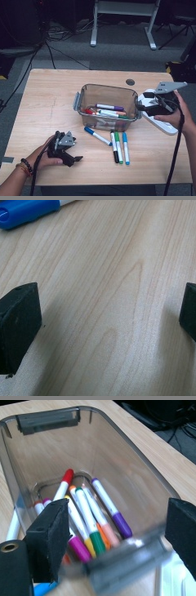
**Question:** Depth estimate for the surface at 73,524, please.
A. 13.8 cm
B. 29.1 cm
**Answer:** B.

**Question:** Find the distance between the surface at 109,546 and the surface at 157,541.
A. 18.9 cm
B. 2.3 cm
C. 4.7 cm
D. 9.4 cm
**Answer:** D.

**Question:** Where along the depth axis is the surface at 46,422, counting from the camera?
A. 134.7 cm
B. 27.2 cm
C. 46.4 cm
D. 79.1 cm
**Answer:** B.

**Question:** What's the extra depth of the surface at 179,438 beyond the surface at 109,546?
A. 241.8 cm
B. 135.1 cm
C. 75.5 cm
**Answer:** B.

